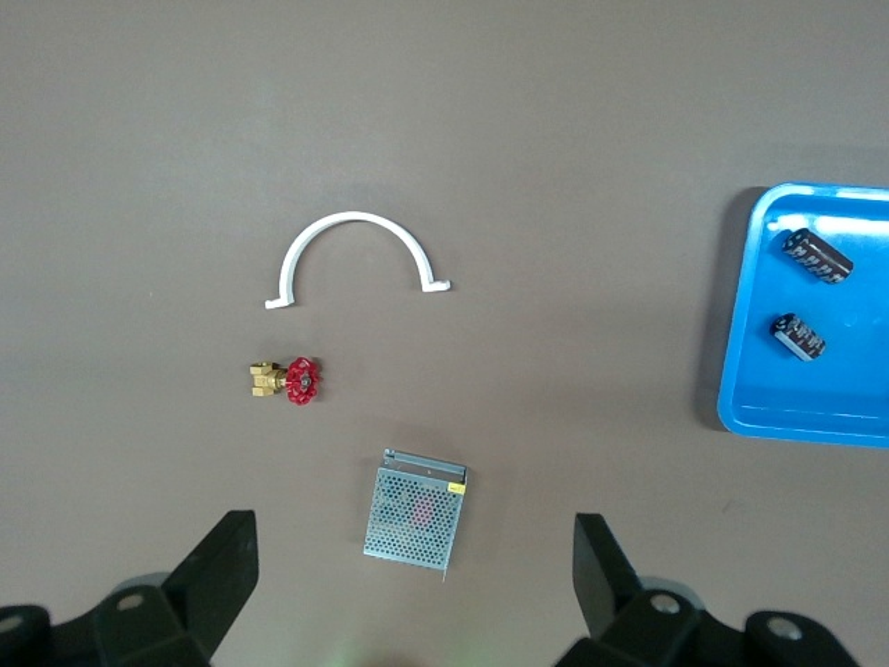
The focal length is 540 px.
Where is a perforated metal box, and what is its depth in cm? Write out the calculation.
Position in the image: (418, 492)
Endpoints: (403, 561), (426, 457)
Size in the image = sqrt((426 - 403)^2 + (561 - 457)^2) = 107 px
Actual size ≈ 12.2 cm
Depth = focal length * actual size / size in the image = 540 * 12.2 / 107 = 61.6 cm
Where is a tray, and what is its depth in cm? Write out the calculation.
Position in the image: (828, 399)
Endpoints: (802, 440), (820, 183)
Size in the image = sqrt((820 - 802)^2 + (440 - 183)^2) = 258 px
Actual size ≈ 26.3 cm
Depth = focal length * actual size / size in the image = 540 * 26.3 / 258 = 55.0 cm
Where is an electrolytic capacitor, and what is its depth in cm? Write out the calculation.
Position in the image: (813, 253)
Endpoints: (789, 235), (845, 277)
Size in the image = sqrt((845 - 789)^2 + (277 - 235)^2) = 70 px
Actual size ≈ 7.0 cm
Depth = focal length * actual size / size in the image = 540 * 7.0 / 70 = 54.0 cm
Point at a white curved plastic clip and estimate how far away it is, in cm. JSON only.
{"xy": [353, 216], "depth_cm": 55.9}
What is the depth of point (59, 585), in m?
0.678
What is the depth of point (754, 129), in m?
0.543
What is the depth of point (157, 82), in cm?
56.2
